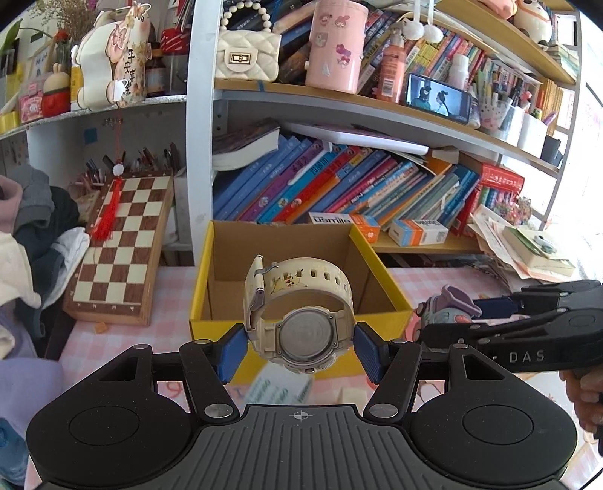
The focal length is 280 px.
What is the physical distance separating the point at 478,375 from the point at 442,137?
2.703 feet

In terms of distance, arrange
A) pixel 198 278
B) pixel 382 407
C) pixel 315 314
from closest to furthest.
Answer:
pixel 382 407, pixel 315 314, pixel 198 278

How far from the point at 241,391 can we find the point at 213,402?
0.280 m

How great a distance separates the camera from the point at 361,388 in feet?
1.088

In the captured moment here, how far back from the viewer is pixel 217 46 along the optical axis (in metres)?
0.319

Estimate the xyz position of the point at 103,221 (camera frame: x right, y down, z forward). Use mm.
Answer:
(-336, -65, 386)

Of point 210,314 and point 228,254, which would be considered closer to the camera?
point 210,314

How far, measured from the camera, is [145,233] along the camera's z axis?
0.394 metres

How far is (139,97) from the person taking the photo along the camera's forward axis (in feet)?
1.165

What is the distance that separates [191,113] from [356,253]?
13.48 inches

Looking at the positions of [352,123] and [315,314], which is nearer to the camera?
[315,314]

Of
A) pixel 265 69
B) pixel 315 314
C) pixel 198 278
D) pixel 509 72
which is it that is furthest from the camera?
pixel 509 72

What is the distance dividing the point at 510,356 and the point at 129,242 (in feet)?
1.551

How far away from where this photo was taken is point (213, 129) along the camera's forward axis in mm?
612

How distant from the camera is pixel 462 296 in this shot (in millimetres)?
212

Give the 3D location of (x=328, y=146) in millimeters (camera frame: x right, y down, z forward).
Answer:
(44, -194, 450)

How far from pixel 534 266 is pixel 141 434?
2.290 ft

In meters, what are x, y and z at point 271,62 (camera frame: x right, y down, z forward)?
(-0.047, -0.304, 0.354)

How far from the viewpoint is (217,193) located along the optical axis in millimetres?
533

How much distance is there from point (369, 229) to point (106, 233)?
49.5 centimetres

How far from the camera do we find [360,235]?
0.434 meters

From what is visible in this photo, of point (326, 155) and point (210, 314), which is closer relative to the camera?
point (210, 314)

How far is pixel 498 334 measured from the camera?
128mm
